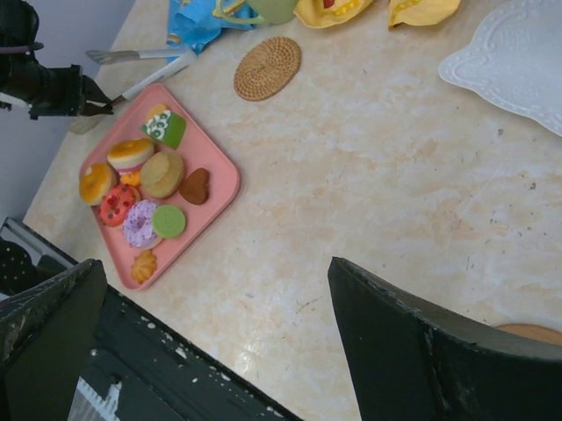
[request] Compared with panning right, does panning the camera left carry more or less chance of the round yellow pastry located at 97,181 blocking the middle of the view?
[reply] more
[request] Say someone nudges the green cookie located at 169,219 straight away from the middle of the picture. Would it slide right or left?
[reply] left
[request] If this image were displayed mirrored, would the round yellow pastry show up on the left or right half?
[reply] right
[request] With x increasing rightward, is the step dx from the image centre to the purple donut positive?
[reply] no
